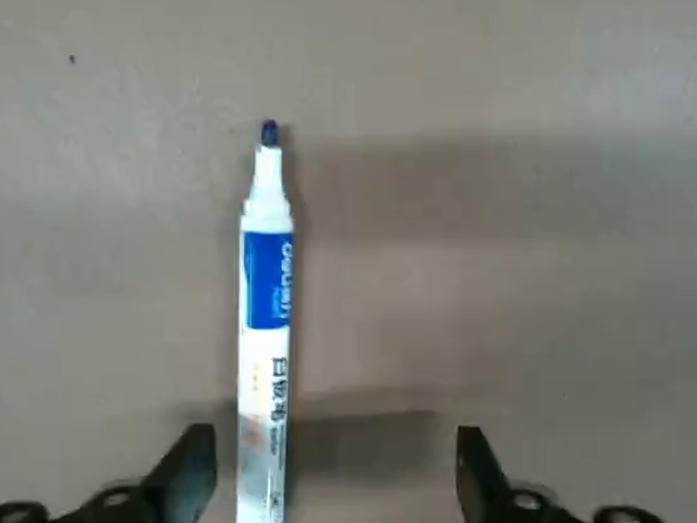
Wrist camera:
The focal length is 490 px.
- the marker @ (265, 352) camera distance (meters): 0.144
- point (632, 446) observed depth (meters): 0.161
- point (494, 129) camera range (meters): 0.144
- point (384, 285) distance from lens (meters): 0.153
- point (239, 36) depth (meters): 0.141
- closer to viewer point (223, 486) vs point (404, 21): point (404, 21)
- point (105, 398) range from camera (meters): 0.160
- spatial distance point (239, 36) to the marker @ (265, 352) (meters): 0.091
